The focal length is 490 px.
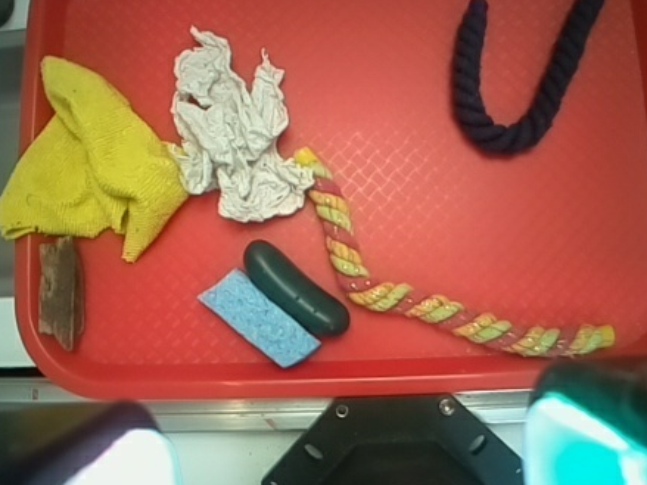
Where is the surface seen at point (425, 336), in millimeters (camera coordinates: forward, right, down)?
(288, 61, 57)

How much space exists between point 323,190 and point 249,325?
3.55 inches

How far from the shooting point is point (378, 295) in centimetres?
28.4

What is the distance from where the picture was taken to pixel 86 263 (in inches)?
11.88

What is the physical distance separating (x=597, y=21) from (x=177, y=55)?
276 mm

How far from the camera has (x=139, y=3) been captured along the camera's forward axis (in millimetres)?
319

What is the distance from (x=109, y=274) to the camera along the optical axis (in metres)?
0.30

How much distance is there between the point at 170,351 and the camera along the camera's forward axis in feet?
0.96

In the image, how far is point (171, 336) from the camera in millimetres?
295

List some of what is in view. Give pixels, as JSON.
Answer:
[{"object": "blue rope", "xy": [548, 98]}]

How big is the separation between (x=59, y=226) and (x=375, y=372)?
20.5 cm

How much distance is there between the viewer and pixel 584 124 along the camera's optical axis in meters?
0.30

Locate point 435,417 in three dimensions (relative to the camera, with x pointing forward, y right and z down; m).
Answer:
(0.260, 0.061, 0.096)

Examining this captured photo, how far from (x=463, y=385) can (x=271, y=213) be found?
0.15 metres

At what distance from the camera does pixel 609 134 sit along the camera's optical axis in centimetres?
29.8
